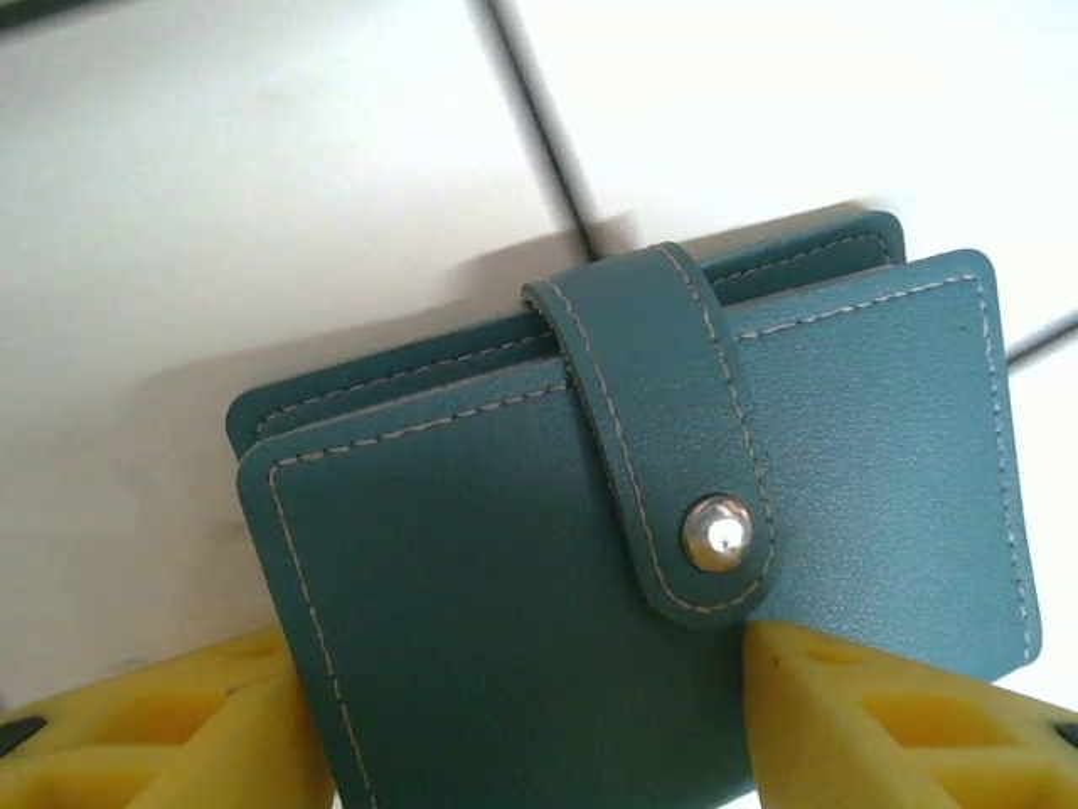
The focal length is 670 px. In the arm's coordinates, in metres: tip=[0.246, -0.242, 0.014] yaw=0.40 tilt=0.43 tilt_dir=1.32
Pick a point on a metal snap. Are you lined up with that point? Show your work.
Metal snap: pixel (720, 533)
Where the gripper would land: (545, 651)
Gap right in the image ≈ 0.017 m
Gap up in the image ≈ 0.021 m
Image right, in the arm's axes = (cos(yaw), sin(yaw)) = (cos(0.40), sin(0.40)) = (0.921, 0.389)
Image up, in the arm's axes = (-sin(yaw), cos(yaw)) = (-0.389, 0.921)
Move = gap right × image right + gap up × image up = 0.017 × (0.921, 0.389) + 0.021 × (-0.389, 0.921) = (0.007, 0.026) m
Target = tip + move = (0.246, -0.242) + (0.007, 0.026) = (0.253, -0.216) m
Length of the move = √(0.007² + 0.026²) = 0.027 m
Lined up (within 0.02 m)? 0.027 ≥ 0.02, so no
